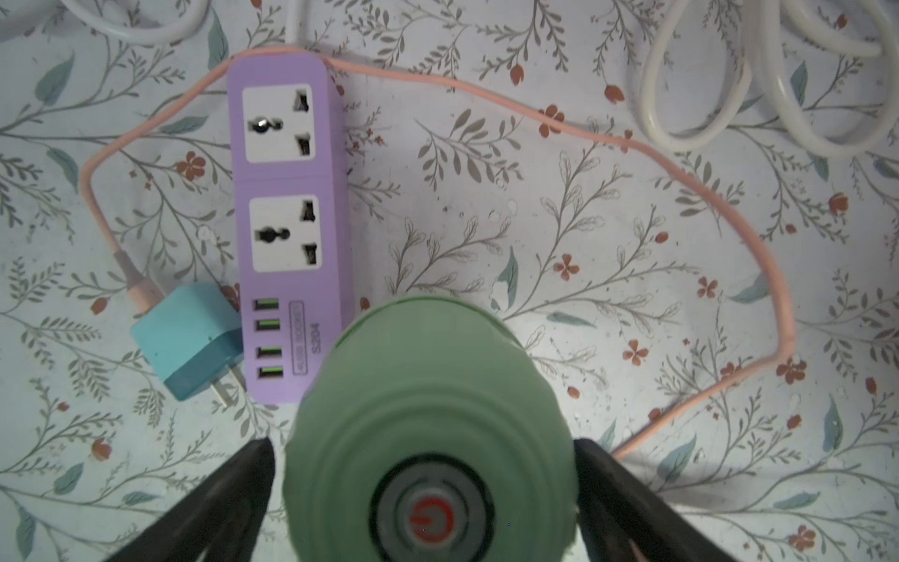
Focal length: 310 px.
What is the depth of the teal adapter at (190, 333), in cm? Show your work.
Actual size ≈ 4.6 cm
Edges: (164, 299), (222, 375)
Size in pixels = √((222 − 164)² + (375 − 299)²) = 96 px
Distance from the camera = focal length × actual size ÷ size in pixels = 310 × 4.6 ÷ 96 = 14.9 cm
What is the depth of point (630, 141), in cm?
17.5
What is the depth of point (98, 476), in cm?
18.5
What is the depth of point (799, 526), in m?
0.178
